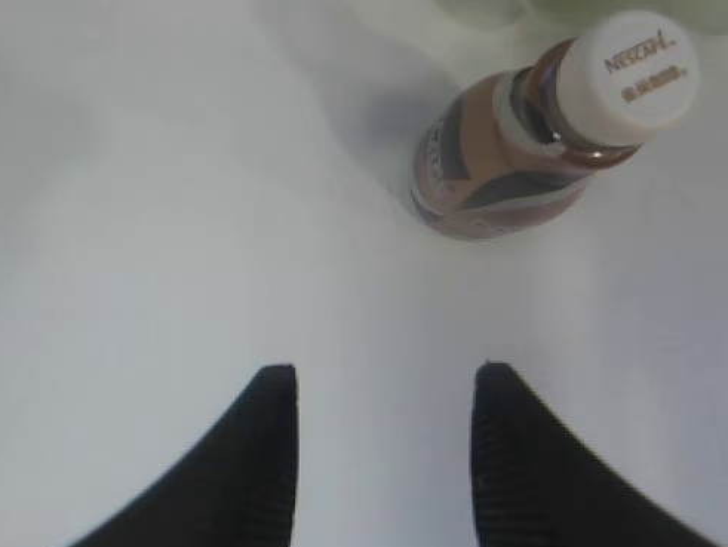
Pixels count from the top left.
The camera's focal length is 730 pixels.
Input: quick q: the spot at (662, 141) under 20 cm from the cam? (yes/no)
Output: No
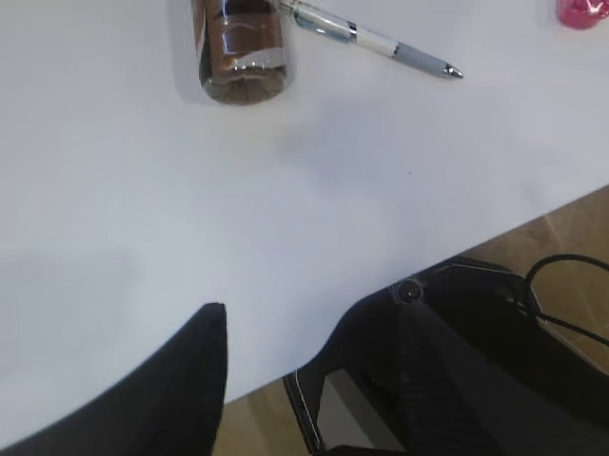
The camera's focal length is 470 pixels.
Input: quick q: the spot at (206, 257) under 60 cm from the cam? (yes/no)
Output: Yes
